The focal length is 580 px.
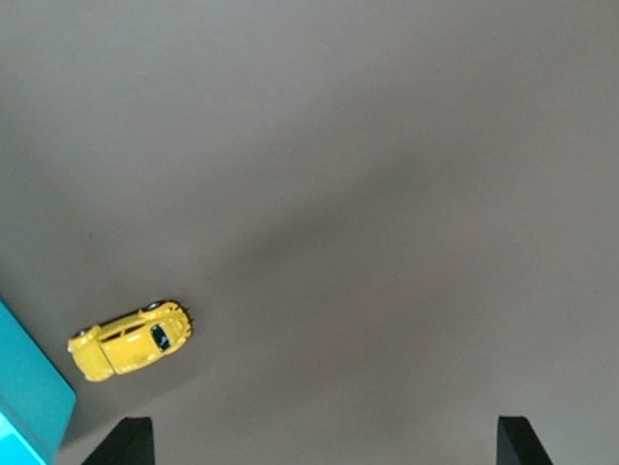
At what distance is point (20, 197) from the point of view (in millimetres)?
511

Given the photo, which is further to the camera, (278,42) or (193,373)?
(193,373)

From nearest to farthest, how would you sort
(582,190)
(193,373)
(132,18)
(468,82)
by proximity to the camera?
1. (132,18)
2. (468,82)
3. (582,190)
4. (193,373)

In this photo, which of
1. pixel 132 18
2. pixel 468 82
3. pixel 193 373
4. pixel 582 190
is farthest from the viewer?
pixel 193 373

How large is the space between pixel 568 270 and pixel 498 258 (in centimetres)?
7.8

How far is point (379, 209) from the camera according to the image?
0.533 metres

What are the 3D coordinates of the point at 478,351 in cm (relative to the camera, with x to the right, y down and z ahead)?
(17.4, 12.2, 59.1)

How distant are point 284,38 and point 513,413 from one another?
1.486 feet

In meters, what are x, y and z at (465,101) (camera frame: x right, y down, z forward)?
(0.138, -0.116, 0.503)

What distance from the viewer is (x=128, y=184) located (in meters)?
0.513

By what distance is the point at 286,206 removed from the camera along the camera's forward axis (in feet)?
1.731

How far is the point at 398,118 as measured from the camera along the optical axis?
1.658 ft

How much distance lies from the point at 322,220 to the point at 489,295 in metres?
0.186

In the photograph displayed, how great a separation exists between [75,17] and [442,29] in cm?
29.6

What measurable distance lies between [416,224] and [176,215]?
21.8 centimetres

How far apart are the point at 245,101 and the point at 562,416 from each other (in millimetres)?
477

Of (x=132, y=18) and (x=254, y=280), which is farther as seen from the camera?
(x=254, y=280)

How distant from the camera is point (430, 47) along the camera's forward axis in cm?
48.6

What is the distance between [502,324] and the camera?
1.912 ft

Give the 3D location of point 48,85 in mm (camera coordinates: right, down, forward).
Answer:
(-208, -119, 481)

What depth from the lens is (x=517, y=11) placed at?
0.479 metres

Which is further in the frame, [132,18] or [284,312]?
[284,312]

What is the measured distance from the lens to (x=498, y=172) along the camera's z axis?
0.527 meters
